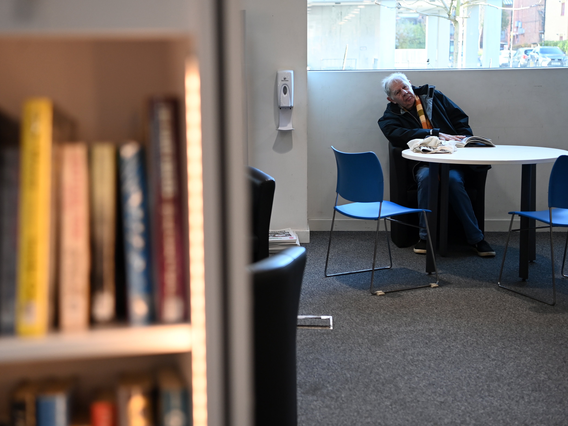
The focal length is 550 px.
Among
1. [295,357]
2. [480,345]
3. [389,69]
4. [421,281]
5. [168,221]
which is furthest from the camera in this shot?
[389,69]

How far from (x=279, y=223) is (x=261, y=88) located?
1.16 metres

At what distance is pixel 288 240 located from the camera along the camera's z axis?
4328mm

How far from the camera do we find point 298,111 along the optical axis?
4.57 m

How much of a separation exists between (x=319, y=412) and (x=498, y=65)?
4137 mm

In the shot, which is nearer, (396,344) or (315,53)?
(396,344)

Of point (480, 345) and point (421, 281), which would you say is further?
point (421, 281)

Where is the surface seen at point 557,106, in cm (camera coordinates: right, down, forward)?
(250, -97, 493)

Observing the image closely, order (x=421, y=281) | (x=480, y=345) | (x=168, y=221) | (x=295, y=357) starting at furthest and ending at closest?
(x=421, y=281) > (x=480, y=345) > (x=295, y=357) > (x=168, y=221)

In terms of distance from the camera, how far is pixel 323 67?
509 cm

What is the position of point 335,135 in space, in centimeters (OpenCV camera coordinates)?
(48, -73, 513)

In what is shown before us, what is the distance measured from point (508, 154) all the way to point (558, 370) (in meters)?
1.71

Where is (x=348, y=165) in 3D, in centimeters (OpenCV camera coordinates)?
(41, -30, 345)

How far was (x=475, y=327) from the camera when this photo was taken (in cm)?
281

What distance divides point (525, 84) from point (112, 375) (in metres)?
4.94

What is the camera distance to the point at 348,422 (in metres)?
1.96

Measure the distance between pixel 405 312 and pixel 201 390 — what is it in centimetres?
248

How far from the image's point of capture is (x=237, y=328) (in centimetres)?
68

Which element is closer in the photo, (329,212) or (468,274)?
(468,274)

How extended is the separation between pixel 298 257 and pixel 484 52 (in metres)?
4.37

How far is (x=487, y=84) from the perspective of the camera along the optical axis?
16.2ft

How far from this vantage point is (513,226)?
17.2ft

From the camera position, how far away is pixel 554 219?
121 inches
